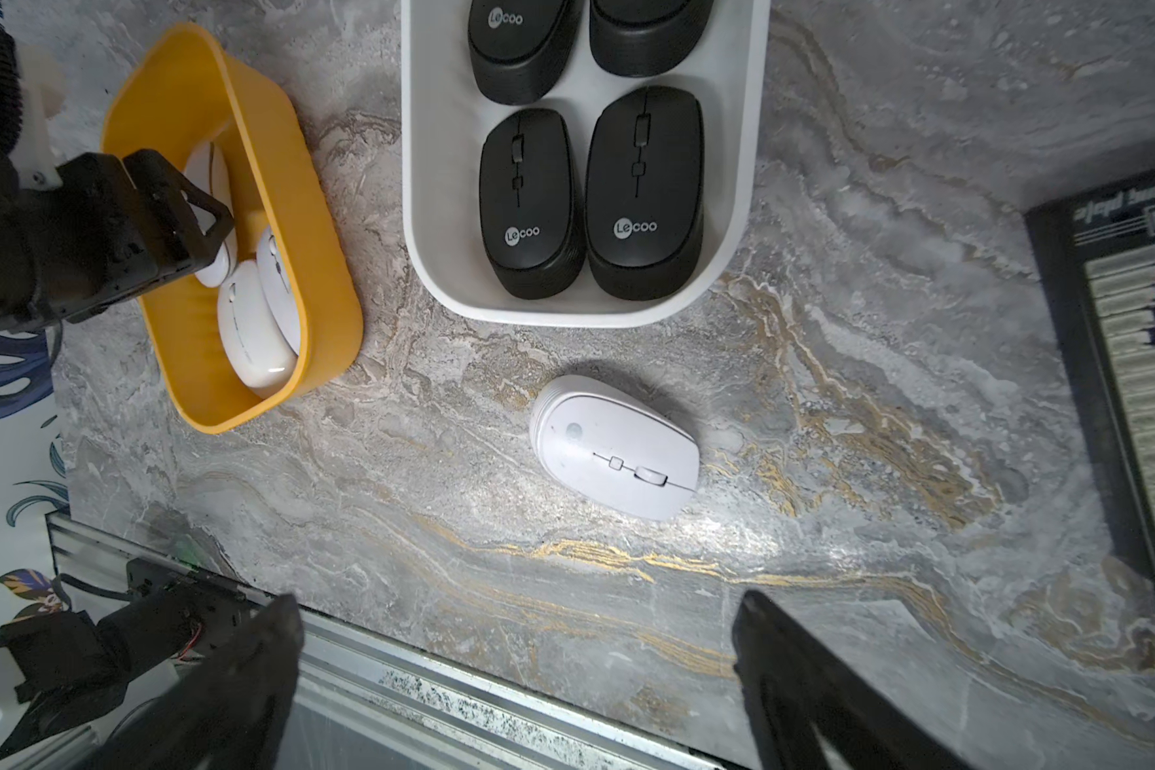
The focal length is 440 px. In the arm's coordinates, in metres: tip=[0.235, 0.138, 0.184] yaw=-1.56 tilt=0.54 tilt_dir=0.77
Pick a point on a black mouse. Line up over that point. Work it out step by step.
Black mouse: at (645, 165)
Where the gripper would land: (635, 448)
Error right in the picture: about 0.003 m
Error up in the picture: about 0.133 m
Picture right, in the arm's axes = (cos(yaw), sin(yaw)) = (cos(-1.56), sin(-1.56)) = (0.011, -1.000)
Picture up, in the arm's axes = (-sin(yaw), cos(yaw)) = (1.000, 0.011)
Move = error right * picture right + error up * picture up = 0.003 * (0.011, -1.000) + 0.133 * (1.000, 0.011) = (0.133, -0.002) m
New position = tip + move = (0.235, 0.138) + (0.133, -0.002) = (0.368, 0.136) m
Distance to move = sqrt(0.133^2 + (-0.002)^2) = 0.133 m
Lined up before the move (within 0.02 m)? 0.133 >= 0.02, so no
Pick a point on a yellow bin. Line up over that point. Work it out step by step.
Yellow bin: at (191, 97)
Where the gripper would land: (635, 448)
Error right in the picture: about -0.342 m
Error up in the picture: about 0.225 m
Picture right, in the arm's axes = (cos(yaw), sin(yaw)) = (cos(-1.56), sin(-1.56)) = (0.011, -1.000)
Picture up, in the arm's axes = (-sin(yaw), cos(yaw)) = (1.000, 0.011)
Move = error right * picture right + error up * picture up = -0.342 * (0.011, -1.000) + 0.225 * (1.000, 0.011) = (0.221, 0.344) m
New position = tip + move = (0.235, 0.138) + (0.221, 0.344) = (0.456, 0.482) m
Distance to move = sqrt(0.221^2 + 0.344^2) = 0.409 m
Lined up before the move (within 0.02 m)? 0.409 >= 0.02, so no
